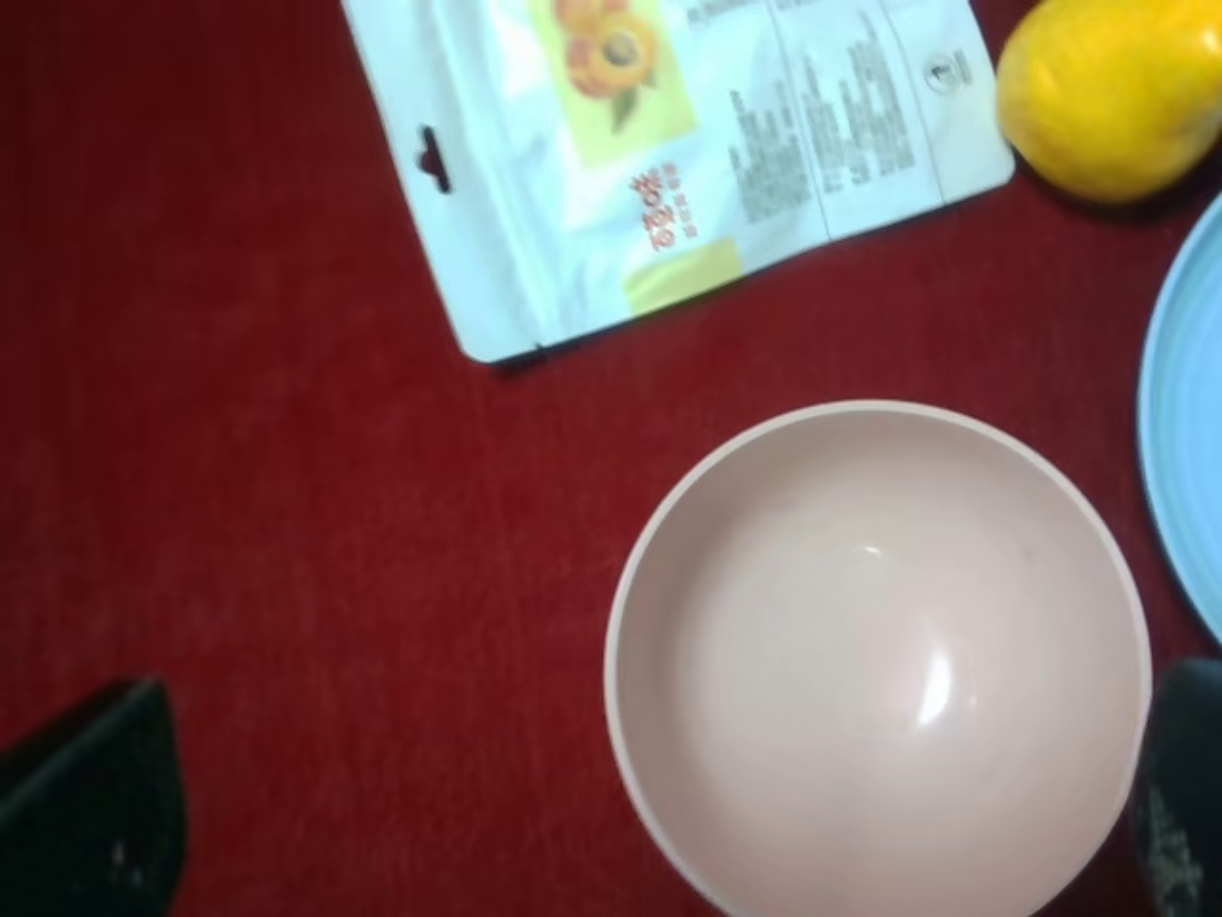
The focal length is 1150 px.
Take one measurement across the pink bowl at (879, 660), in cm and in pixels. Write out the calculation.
True size ≈ 14.9 cm
Edge pixels: (604, 658), (1150, 658)
Size in the image = 1150 - 604 = 546 px
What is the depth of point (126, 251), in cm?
38.5
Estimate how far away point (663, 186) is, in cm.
38.3
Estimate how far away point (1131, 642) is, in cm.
32.1
